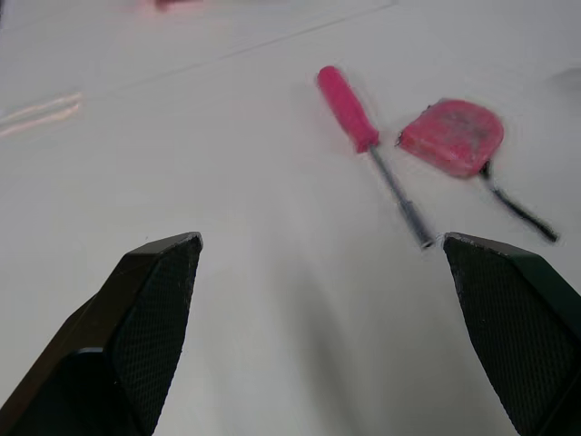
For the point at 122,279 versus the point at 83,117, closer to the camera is the point at 122,279.
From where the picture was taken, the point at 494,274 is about 7.8 centimetres away.
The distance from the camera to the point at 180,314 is 8.4 centimetres.
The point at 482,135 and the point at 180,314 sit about 23.7 centimetres from each other.
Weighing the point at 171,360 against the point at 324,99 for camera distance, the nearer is the point at 171,360.
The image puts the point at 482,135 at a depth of 24.1 centimetres.
